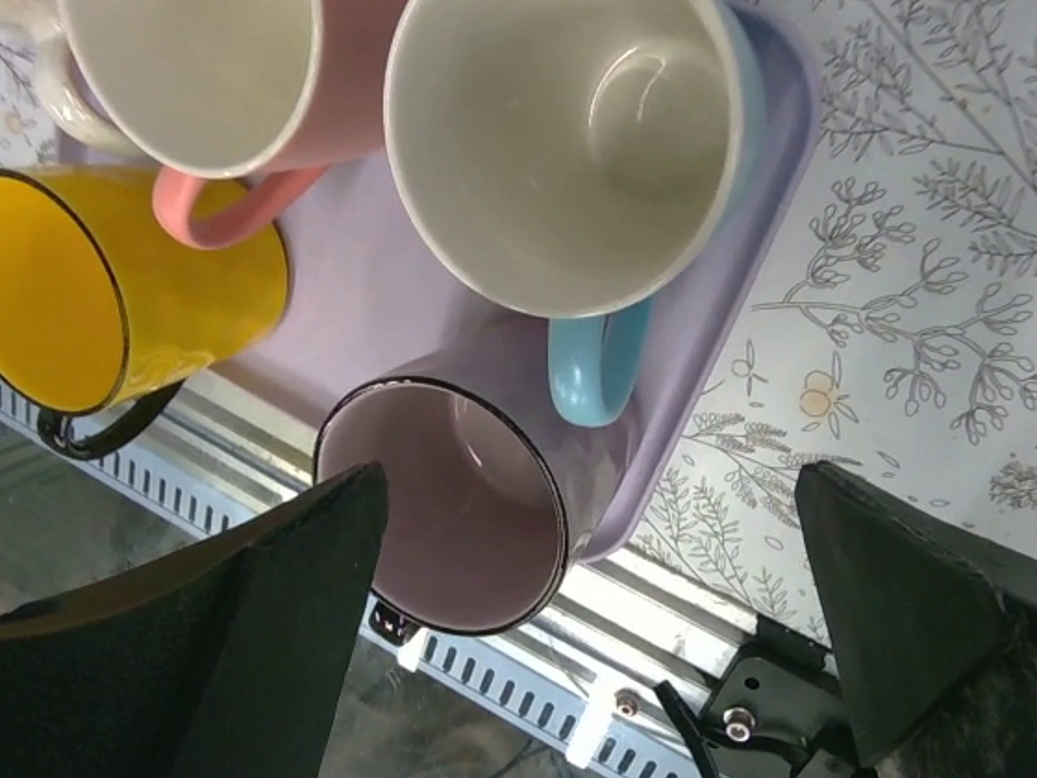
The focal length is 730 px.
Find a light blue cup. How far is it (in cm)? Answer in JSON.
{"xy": [578, 121], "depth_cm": 23.4}
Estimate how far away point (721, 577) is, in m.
0.299
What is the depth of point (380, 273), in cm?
30.2
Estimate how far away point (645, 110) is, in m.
0.240
